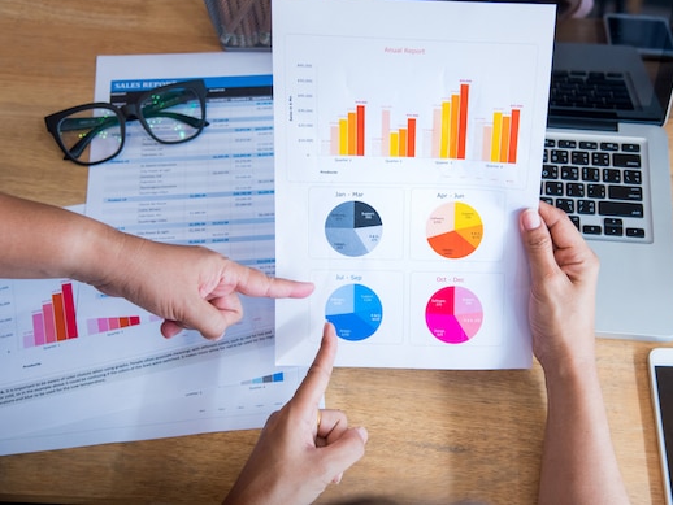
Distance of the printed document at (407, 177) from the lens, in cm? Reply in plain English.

About 94.1 cm from the camera.

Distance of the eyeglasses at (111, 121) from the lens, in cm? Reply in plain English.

About 106.5 cm from the camera.

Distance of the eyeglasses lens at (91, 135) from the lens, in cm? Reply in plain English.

About 105.8 cm from the camera.

